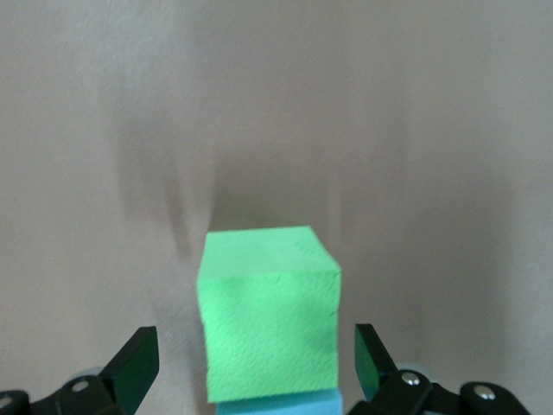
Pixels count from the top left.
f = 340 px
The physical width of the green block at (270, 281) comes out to 5.2cm.
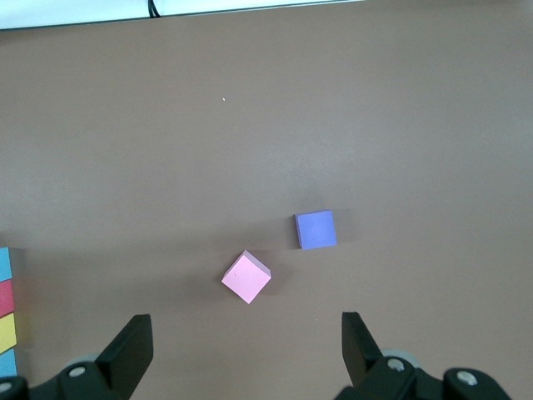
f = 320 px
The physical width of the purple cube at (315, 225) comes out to 6.2cm.
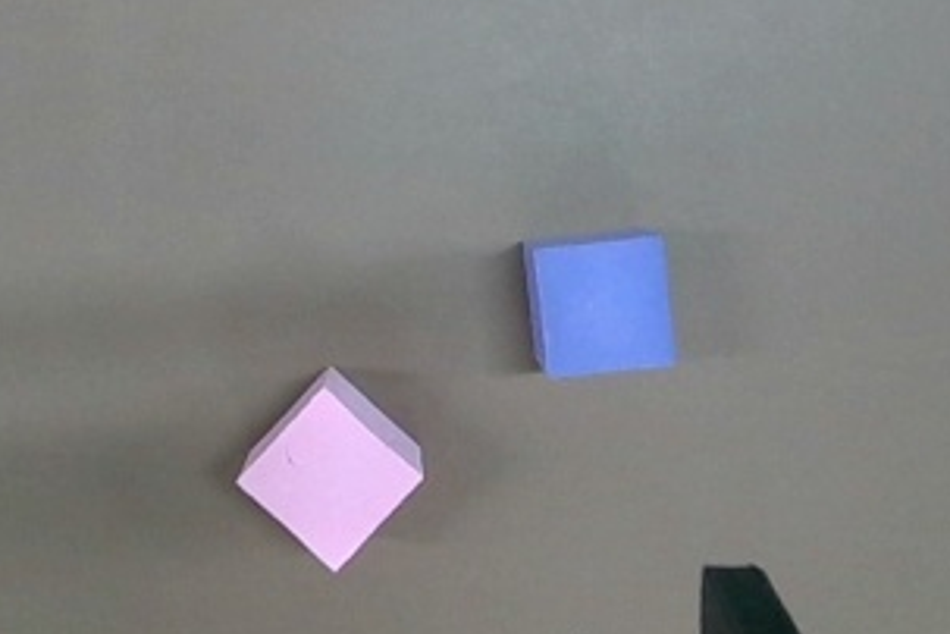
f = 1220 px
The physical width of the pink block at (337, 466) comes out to 6.4cm.
